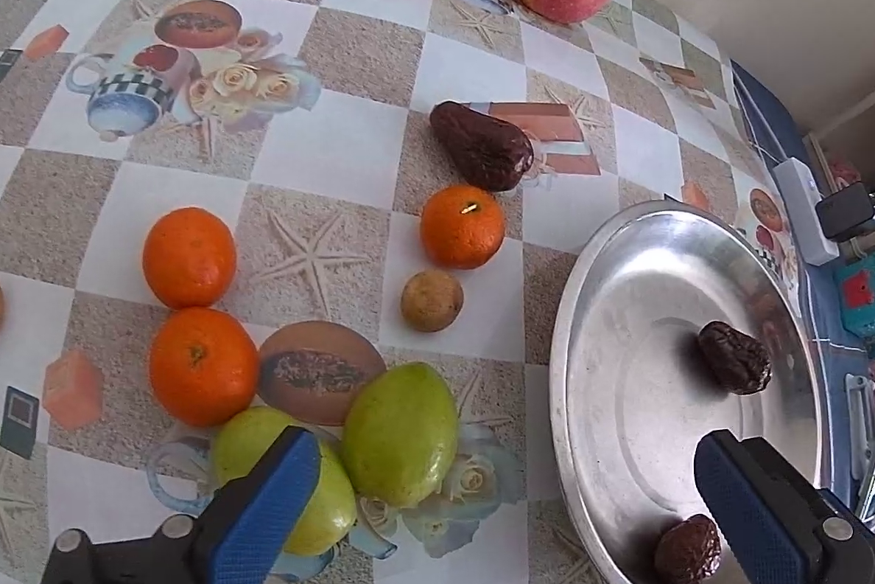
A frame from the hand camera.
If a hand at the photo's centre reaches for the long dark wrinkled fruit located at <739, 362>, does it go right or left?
Right.
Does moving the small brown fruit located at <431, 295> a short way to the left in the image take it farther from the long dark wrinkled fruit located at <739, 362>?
Yes.
